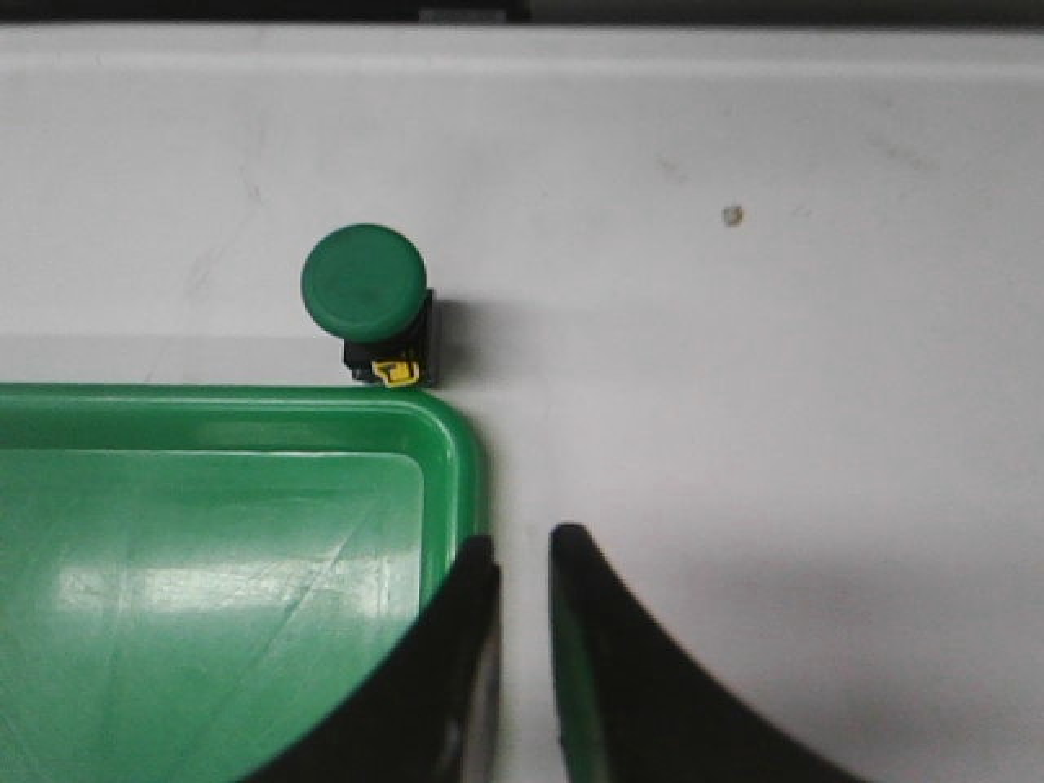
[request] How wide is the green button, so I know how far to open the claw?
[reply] Roughly 0.038 metres
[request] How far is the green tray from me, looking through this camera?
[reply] Roughly 0.300 metres
